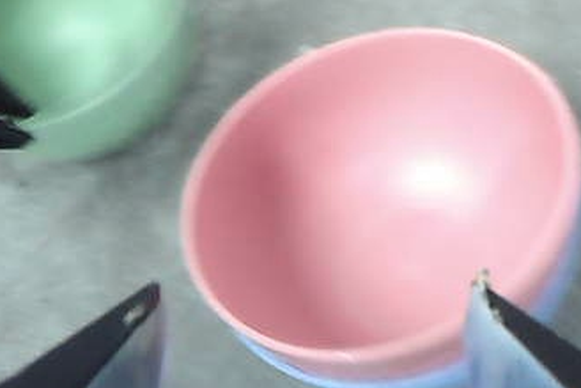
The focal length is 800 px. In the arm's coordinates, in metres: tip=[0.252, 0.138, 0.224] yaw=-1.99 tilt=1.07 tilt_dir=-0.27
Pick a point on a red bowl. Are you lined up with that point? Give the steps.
Red bowl: pixel (392, 188)
Going straight down, the gripper lands: below the picture
Error right in the picture ≈ -0.011 m
Error up in the picture ≈ 0.156 m
Picture right, in the arm's axes = (cos(yaw), sin(yaw)) = (cos(-1.99), sin(-1.99)) = (-0.407, -0.913)
Picture up, in the arm's axes = (-sin(yaw), cos(yaw)) = (0.913, -0.407)
Move = error right * picture right + error up * picture up = -0.011 * (-0.407, -0.913) + 0.156 * (0.913, -0.407) = (0.147, -0.053) m
Target = tip + move = (0.252, 0.138) + (0.147, -0.053) = (0.399, 0.085) m
Distance to move = sqrt(0.147^2 + (-0.053)^2) = 0.156 m
Lined up (within 0.02 m)? 0.156 >= 0.02, so no
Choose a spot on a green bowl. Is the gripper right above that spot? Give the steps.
Green bowl: pixel (82, 38)
Going straight down, the gripper lands: below the picture
Error right in the picture ≈ -0.204 m
Error up in the picture ≈ 0.314 m
Picture right, in the arm's axes = (cos(yaw), sin(yaw)) = (cos(-1.99), sin(-1.99)) = (-0.407, -0.913)
Picture up, in the arm's axes = (-sin(yaw), cos(yaw)) = (0.913, -0.407)
Move = error right * picture right + error up * picture up = -0.204 * (-0.407, -0.913) + 0.314 * (0.913, -0.407) = (0.370, 0.058) m
Target = tip + move = (0.252, 0.138) + (0.370, 0.058) = (0.622, 0.196) m
Distance to move = sqrt(0.370^2 + 0.058^2) = 0.375 m
Lined up (within 0.02 m)? 0.375 >= 0.02, so no
